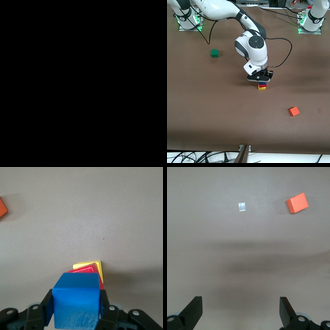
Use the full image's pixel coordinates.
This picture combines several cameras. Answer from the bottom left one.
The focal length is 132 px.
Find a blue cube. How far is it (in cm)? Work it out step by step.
Location: (76, 302)
Edge pixels: (53, 300), (99, 301)
Span in pixels = sqrt((99 - 53)**2 + (301 - 300)**2) = 46 px
True span ~ 4.6 cm
Distance = focal length * true span / span in pixels = 132 * 4.6 / 46 = 13.2 cm
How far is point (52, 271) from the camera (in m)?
0.30
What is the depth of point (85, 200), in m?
0.29
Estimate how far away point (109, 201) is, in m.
0.28
